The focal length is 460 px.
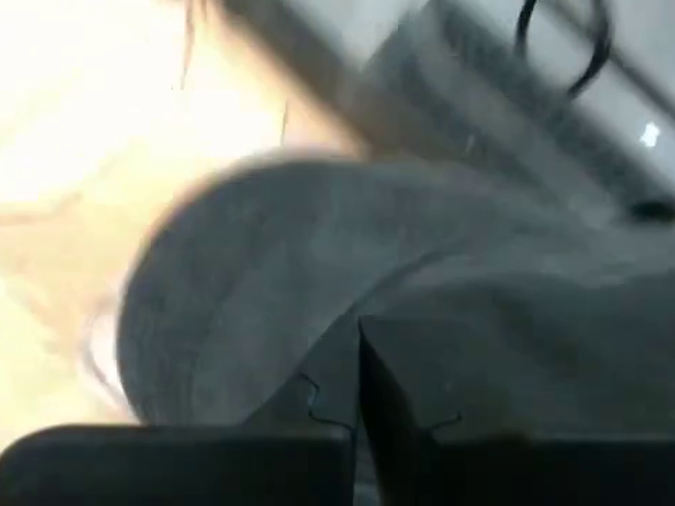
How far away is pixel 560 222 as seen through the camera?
0.206 metres

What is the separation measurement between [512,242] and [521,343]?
43 mm

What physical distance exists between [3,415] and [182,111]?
0.149 metres

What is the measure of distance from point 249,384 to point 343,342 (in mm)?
91

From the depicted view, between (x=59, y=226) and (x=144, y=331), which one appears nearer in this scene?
(x=144, y=331)

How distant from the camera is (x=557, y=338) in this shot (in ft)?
0.609

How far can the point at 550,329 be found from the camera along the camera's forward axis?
0.186 m

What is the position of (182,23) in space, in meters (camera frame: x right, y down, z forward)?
(-0.075, -0.111, 0.213)

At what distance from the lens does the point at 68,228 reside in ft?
0.617

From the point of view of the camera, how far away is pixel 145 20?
210 millimetres

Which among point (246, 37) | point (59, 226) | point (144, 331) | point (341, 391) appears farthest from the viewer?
point (246, 37)

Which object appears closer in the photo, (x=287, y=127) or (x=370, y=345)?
(x=370, y=345)

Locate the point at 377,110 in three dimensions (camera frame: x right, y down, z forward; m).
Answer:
(0.019, -0.068, 0.218)

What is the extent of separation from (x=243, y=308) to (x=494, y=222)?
4.42 inches

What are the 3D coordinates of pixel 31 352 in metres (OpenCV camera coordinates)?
(-0.126, 0.041, 0.177)

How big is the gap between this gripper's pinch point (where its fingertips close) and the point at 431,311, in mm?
79

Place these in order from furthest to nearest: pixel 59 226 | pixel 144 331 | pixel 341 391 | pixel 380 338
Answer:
pixel 59 226, pixel 144 331, pixel 380 338, pixel 341 391

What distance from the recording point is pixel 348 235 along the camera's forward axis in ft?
0.603

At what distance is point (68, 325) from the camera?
182 millimetres

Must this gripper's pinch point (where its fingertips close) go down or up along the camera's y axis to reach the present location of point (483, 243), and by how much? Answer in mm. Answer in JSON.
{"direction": "up", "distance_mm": 23}

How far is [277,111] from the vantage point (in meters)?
0.215

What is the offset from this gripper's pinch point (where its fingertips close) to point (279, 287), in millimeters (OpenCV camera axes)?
(-27, -6, 66)

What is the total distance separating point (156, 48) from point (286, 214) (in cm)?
10.9

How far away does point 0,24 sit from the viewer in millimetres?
197

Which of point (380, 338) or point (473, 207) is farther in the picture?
point (473, 207)

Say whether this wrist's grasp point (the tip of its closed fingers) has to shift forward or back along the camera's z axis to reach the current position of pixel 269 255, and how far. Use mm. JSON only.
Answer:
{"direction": "forward", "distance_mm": 67}

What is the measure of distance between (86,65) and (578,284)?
0.238 m
